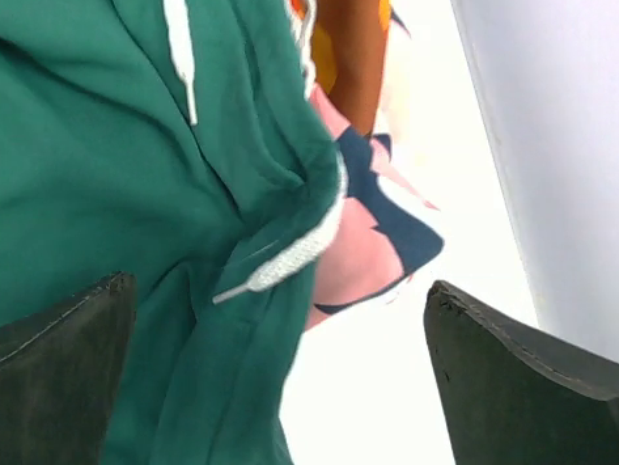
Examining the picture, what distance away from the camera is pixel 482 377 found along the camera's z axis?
0.355 ft

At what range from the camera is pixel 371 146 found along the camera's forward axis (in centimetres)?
19.1

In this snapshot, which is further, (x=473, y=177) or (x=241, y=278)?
(x=473, y=177)

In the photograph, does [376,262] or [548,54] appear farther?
[548,54]

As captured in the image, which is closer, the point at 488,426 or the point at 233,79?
the point at 488,426

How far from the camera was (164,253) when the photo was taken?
177 millimetres

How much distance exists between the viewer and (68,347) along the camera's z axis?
10.3cm

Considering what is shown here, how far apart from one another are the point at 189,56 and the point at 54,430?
0.364 feet

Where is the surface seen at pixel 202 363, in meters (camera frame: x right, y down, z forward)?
(-0.033, 0.040, 0.156)

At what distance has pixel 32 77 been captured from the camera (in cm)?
14.2

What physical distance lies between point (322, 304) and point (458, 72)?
35.5cm

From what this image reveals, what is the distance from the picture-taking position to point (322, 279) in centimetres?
18.0

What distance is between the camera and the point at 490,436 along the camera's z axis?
0.343 ft

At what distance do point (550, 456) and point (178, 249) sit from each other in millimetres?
133

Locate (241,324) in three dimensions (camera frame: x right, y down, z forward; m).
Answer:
(-0.021, 0.028, 0.157)

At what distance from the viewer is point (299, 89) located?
16.3 cm

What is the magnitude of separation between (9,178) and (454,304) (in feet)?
0.403

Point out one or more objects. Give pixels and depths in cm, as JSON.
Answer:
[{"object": "teal drawstring garment", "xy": [35, 151], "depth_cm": 14.0}]
